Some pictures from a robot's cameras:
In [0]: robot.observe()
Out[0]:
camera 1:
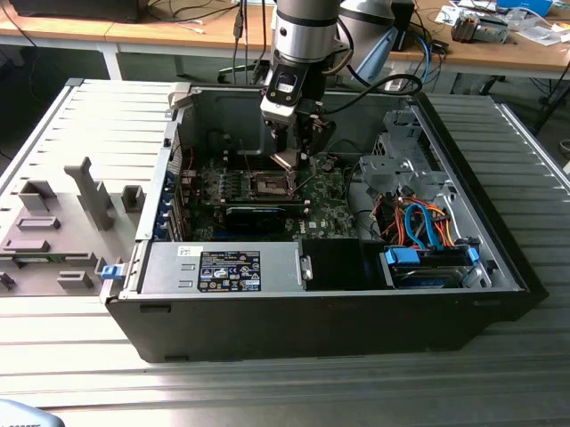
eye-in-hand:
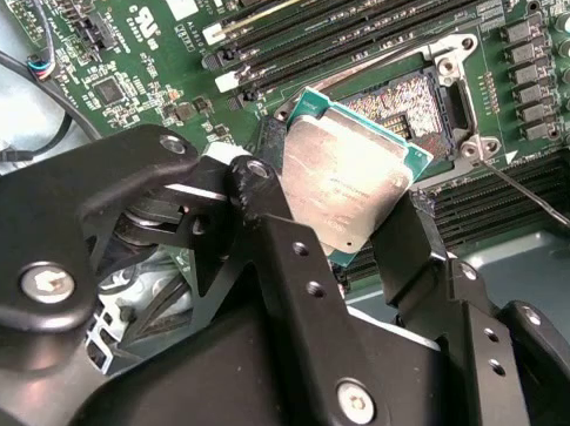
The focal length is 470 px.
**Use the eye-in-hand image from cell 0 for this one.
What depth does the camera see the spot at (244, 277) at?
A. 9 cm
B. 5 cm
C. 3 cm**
A.

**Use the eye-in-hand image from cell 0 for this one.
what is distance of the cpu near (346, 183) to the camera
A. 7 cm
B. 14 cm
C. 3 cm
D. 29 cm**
B.

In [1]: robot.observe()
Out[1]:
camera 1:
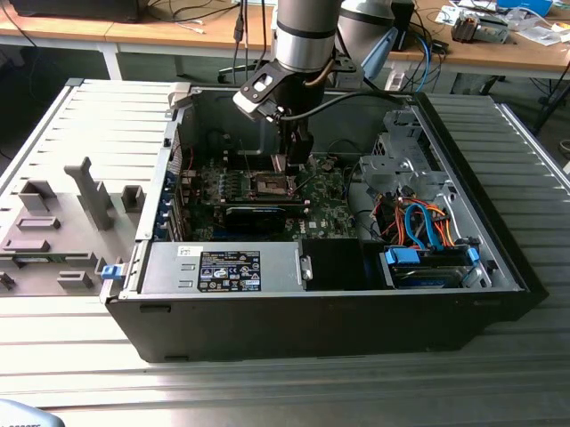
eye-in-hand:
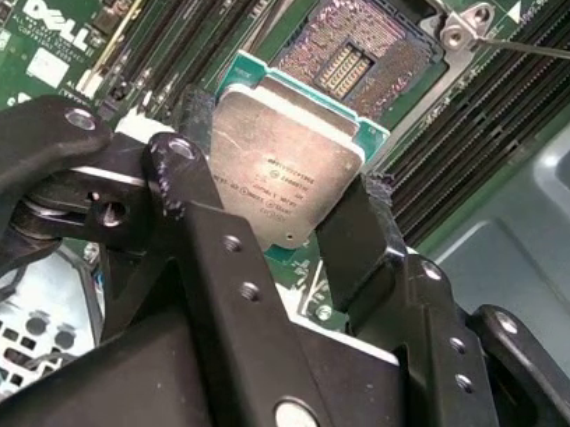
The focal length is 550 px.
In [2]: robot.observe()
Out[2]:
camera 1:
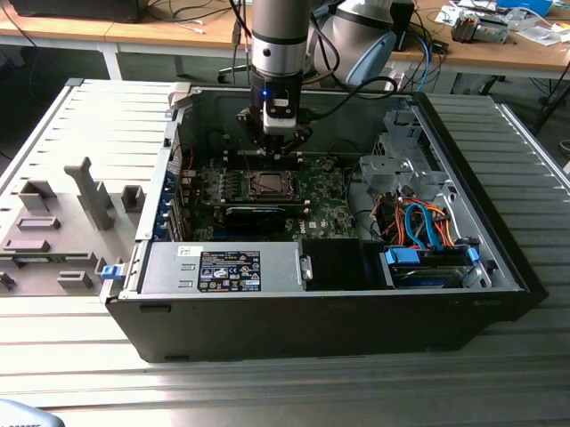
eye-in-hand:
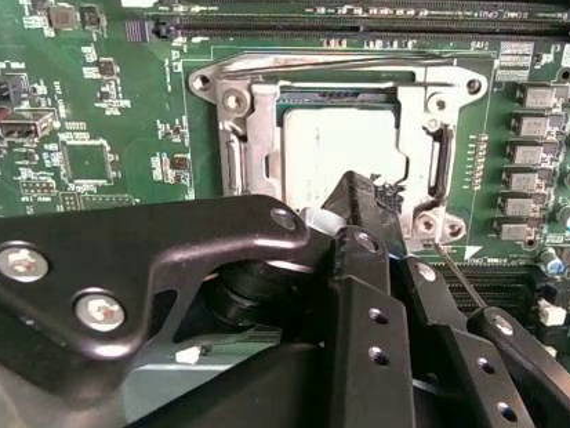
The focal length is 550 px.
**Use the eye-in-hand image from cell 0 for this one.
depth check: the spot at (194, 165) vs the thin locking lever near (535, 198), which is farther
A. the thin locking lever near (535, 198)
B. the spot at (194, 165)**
A.

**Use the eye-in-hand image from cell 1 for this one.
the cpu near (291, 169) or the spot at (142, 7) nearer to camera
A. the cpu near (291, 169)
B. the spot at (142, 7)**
A.

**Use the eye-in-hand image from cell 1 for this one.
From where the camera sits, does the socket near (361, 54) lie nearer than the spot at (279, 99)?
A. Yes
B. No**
B.

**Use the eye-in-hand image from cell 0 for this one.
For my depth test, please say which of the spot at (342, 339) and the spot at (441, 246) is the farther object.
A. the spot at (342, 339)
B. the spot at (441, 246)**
B.

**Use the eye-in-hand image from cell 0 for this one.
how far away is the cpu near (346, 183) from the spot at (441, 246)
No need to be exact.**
3 cm

